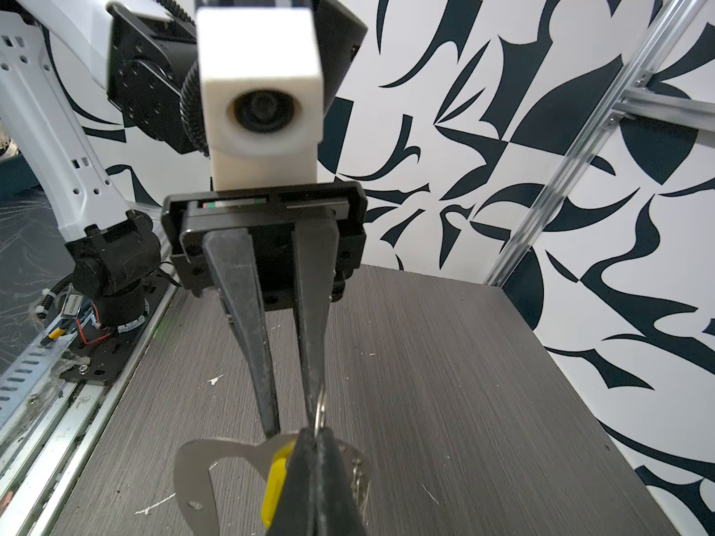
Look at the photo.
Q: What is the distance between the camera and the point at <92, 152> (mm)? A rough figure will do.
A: Around 298mm
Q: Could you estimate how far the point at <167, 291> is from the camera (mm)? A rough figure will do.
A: Around 462mm
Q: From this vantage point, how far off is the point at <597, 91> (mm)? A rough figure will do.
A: Around 634mm
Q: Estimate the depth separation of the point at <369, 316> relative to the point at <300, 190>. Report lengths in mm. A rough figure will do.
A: Around 421mm
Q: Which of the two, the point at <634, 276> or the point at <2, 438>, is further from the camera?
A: The point at <634, 276>
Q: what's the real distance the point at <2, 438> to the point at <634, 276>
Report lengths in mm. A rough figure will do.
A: Around 889mm
